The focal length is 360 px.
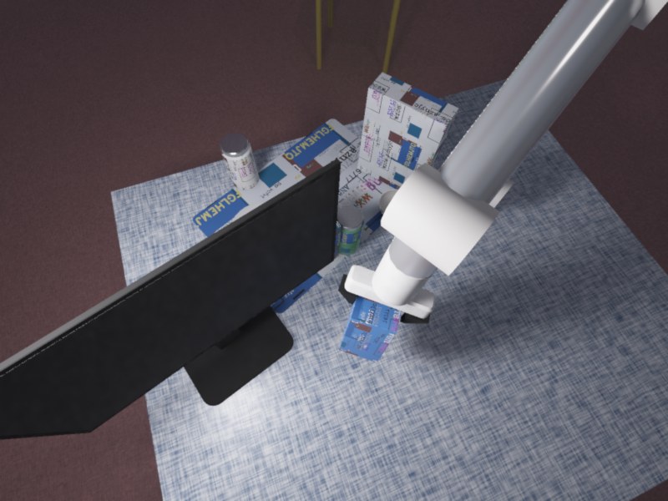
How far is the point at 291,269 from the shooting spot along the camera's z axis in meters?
0.653

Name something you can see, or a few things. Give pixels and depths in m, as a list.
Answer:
- box (369, 329): 0.523 m
- jar (350, 229): 0.766 m
- monitor (179, 320): 0.518 m

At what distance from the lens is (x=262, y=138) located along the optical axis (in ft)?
6.116

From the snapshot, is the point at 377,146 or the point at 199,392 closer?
the point at 199,392

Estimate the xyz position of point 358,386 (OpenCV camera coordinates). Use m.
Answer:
(0.053, 0.289, 0.765)

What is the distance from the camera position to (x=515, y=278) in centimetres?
87.7

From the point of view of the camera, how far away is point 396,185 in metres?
0.962

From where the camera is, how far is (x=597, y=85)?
209.6 cm

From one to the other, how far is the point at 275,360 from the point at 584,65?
0.698 m

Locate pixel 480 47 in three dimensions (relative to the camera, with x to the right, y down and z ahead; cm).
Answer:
(90.2, -125.2, 220.9)

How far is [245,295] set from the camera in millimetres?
607

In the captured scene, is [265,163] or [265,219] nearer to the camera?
[265,219]

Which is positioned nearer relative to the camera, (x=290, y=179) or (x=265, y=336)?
(x=265, y=336)

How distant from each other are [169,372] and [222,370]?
0.130 metres

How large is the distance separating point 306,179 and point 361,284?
157 millimetres

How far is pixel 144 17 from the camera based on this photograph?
2.236 m

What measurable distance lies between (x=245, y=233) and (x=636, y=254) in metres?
0.997

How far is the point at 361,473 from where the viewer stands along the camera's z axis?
0.699m
